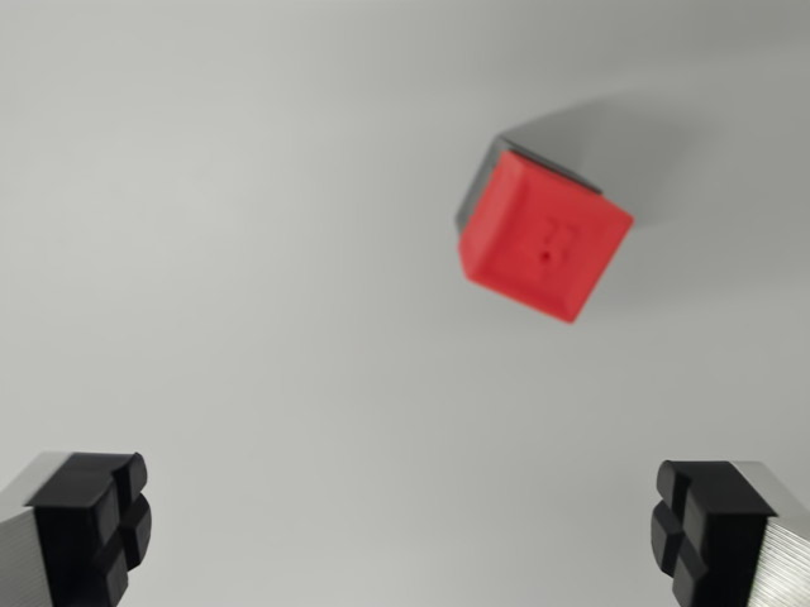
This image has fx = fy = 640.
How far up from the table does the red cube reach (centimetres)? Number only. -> 10.6
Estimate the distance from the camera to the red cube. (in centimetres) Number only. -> 27.8
